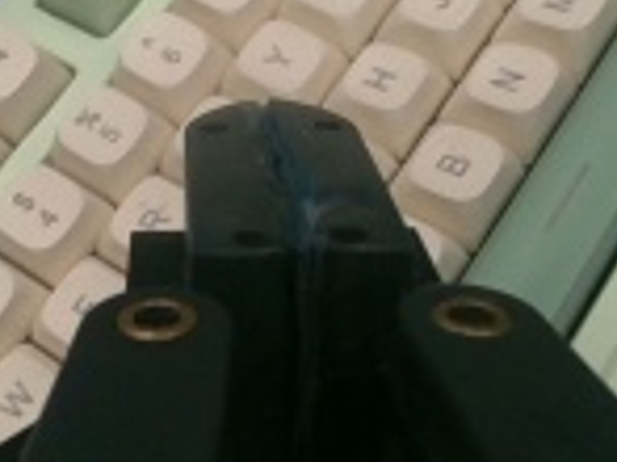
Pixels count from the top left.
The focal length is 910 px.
pixel [283, 455] distance from lens	93 mm
pixel [283, 405] distance from lens	92 mm
pixel [295, 384] distance from lens	92 mm
pixel [287, 401] distance from lens	92 mm
pixel [249, 367] distance from lens	91 mm
pixel [274, 312] distance from lens	90 mm
